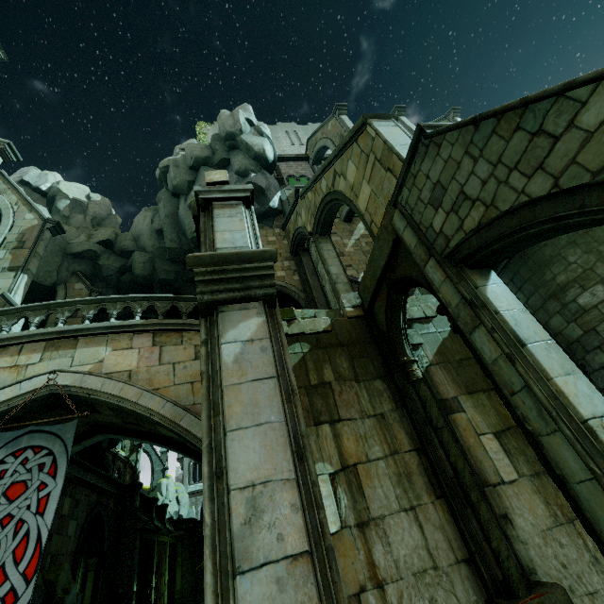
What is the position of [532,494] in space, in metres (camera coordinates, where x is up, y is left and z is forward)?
(-3.91, -4.70, 6.15)

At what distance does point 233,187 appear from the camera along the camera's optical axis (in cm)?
498

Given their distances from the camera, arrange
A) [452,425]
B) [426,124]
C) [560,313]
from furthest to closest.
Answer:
[560,313] > [452,425] > [426,124]

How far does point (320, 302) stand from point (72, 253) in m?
19.9

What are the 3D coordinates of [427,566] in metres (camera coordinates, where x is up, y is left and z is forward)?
(-4.61, -2.19, 5.26)

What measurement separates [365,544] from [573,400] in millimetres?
4179

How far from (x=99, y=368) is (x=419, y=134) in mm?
9153

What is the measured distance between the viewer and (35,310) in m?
9.09

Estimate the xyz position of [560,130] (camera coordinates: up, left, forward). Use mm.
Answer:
(1837, -2768, 3238)

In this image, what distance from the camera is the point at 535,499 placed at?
609 cm

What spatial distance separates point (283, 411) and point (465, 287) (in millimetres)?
3741

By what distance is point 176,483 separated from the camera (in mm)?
46375

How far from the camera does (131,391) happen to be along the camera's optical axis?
24.6 ft

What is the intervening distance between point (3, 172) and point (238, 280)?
84.9 ft

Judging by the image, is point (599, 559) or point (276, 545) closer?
point (276, 545)

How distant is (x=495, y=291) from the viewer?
15.2ft

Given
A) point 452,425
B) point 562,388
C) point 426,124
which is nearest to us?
point 562,388

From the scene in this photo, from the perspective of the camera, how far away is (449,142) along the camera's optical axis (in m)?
4.79

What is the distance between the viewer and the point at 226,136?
20547mm

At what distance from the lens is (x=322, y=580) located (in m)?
2.00

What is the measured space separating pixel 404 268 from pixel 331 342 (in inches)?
107

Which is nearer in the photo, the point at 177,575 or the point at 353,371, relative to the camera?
the point at 353,371

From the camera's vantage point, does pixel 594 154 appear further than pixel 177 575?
No
